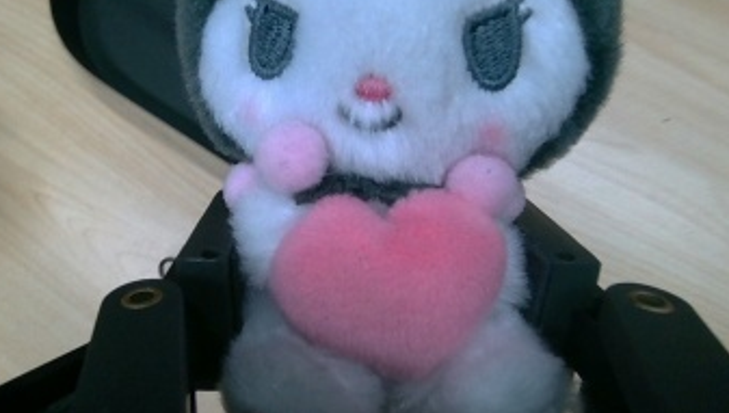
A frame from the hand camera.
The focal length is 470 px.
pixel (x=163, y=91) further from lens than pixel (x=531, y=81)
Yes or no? Yes.
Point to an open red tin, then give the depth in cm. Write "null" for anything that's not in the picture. null
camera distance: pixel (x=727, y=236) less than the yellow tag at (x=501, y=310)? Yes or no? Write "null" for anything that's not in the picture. null
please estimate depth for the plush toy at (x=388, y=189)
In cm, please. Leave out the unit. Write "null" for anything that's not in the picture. 8.0
